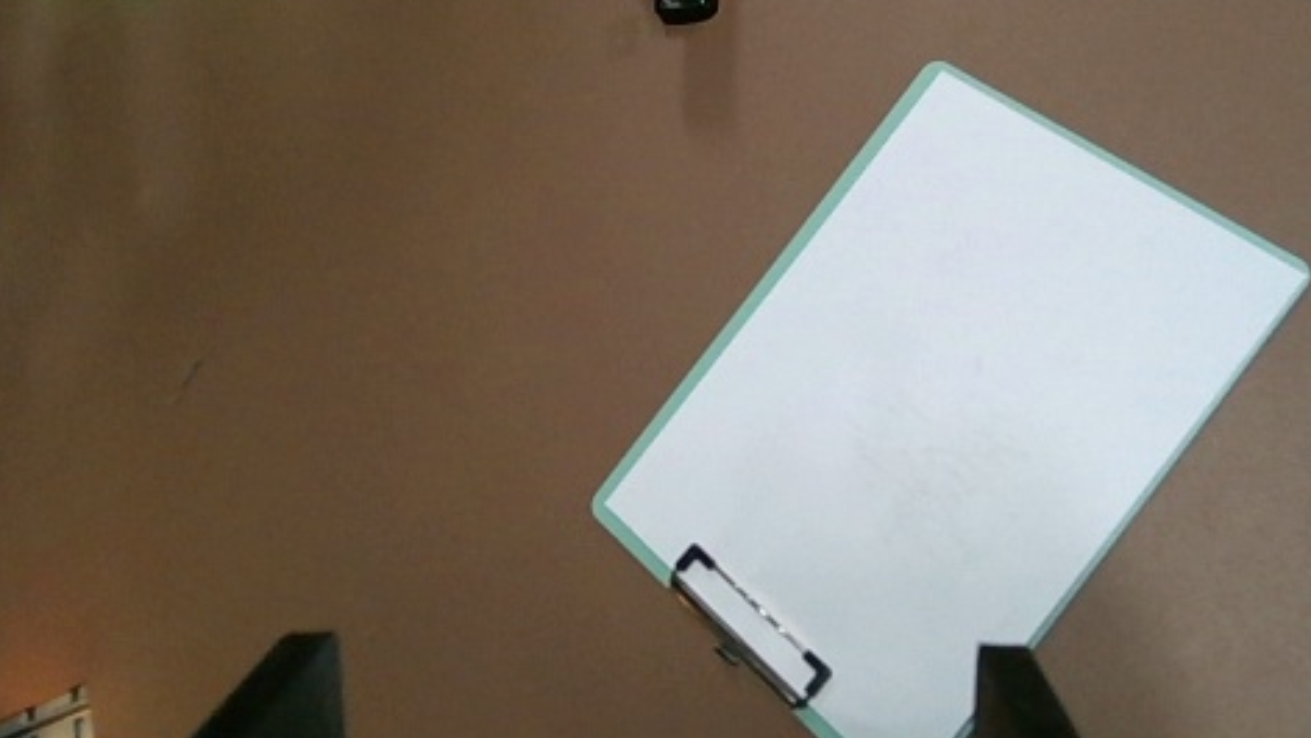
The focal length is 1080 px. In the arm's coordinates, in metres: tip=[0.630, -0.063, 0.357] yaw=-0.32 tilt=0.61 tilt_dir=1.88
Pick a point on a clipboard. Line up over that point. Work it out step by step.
Clipboard: at (1000, 327)
Where the gripper would land: (1017, 672)
Offset right in the image: about 0.007 m
Offset up in the image: about 0.159 m
Image right, in the arm's axes = (cos(yaw), sin(yaw)) = (cos(-0.32), sin(-0.32)) = (0.949, -0.315)
Image up, in the arm's axes = (-sin(yaw), cos(yaw)) = (0.315, 0.949)
Move = offset right * image right + offset up * image up = 0.007 * (0.949, -0.315) + 0.159 * (0.315, 0.949) = (0.057, 0.149) m
New position = tip + move = (0.630, -0.063) + (0.057, 0.149) = (0.687, 0.086) m
Length of the move = sqrt(0.057^2 + 0.149^2) = 0.160 m
Lined up to begin with (within 0.02 m)? 0.160 >= 0.02, so no
